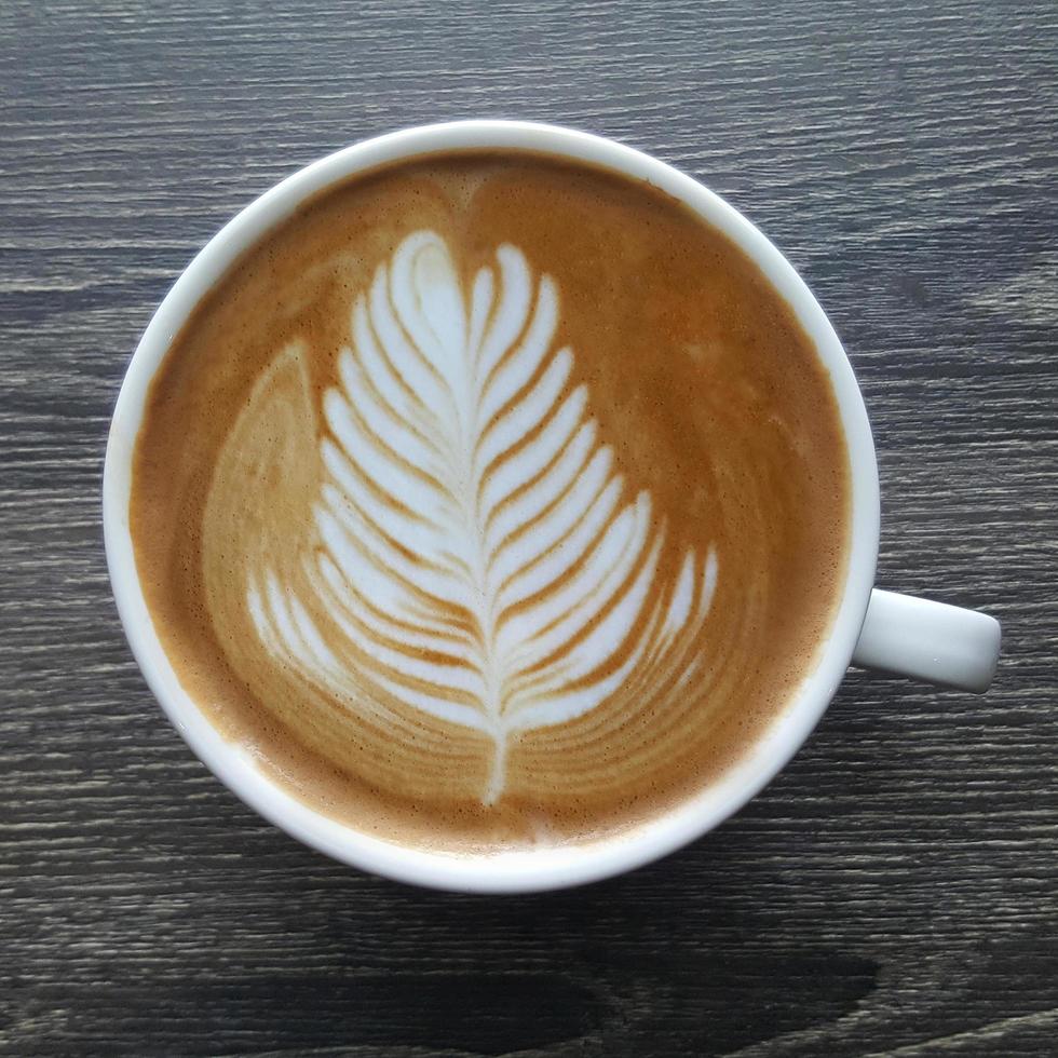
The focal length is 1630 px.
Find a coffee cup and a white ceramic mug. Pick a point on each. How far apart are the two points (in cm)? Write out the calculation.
Coffee cup: at (628, 536), depth ≈ 22.0 cm
White ceramic mug: at (849, 639), depth ≈ 22.0 cm
Gap across the image ≈ 3.3 cm
Depth gap = 22.0 − 22.0 = 0.0 cm
Distance = √(gap across the image² + depth gap²) = √(3.3² + 0.0²) = 3.3 cm
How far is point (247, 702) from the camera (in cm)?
22.3
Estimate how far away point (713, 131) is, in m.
0.250
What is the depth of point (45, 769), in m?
0.249
